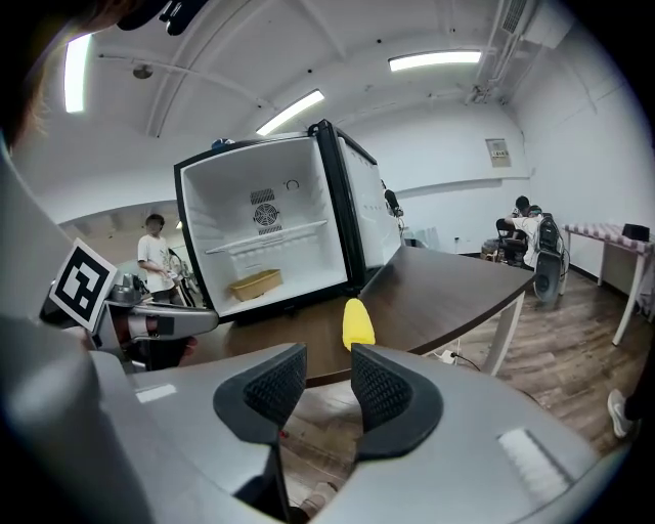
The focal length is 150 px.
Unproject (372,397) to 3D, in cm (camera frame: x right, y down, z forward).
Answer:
(2.7, 8.1, 7.5)

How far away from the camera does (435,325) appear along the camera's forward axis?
23.4 cm

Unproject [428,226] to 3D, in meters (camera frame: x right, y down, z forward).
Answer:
(1.934, -0.712, 2.607)

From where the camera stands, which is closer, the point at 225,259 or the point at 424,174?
the point at 225,259

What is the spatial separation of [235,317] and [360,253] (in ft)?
1.25

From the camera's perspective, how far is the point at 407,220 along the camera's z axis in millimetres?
2738

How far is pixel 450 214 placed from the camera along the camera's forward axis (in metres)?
2.37

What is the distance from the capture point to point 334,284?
0.43 metres

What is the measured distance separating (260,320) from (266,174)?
0.49 meters

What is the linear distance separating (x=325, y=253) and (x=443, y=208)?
9.953ft

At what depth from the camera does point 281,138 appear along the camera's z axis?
0.34m

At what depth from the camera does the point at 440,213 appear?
8.019ft

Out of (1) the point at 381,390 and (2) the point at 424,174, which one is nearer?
(1) the point at 381,390

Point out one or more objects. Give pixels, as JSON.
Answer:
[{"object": "walls", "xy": [583, 174]}]

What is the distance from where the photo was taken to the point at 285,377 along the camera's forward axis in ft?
0.25

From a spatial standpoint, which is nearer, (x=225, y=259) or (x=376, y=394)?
(x=376, y=394)

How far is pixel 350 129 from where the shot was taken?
2589mm

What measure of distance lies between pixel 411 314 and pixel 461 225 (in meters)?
3.21
